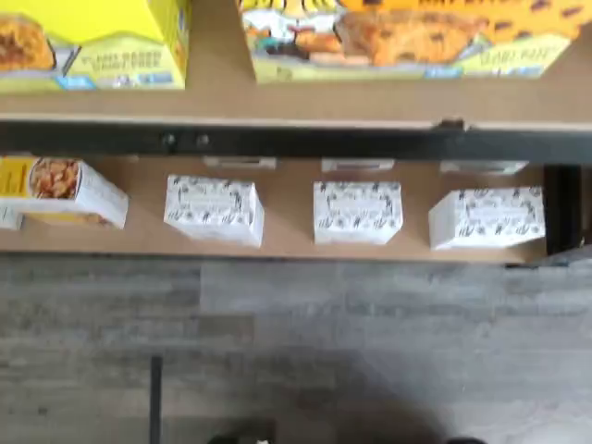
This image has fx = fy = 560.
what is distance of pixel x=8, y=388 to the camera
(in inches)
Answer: That's 39.2 inches.
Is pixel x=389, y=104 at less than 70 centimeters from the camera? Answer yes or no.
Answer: Yes
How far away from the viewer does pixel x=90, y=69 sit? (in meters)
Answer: It's roughly 0.282 meters from the lens.
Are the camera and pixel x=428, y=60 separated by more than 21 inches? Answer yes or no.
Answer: No
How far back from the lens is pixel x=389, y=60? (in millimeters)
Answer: The depth is 276 millimeters.
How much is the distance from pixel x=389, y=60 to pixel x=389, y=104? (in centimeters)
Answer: Just about 3.2 centimeters.
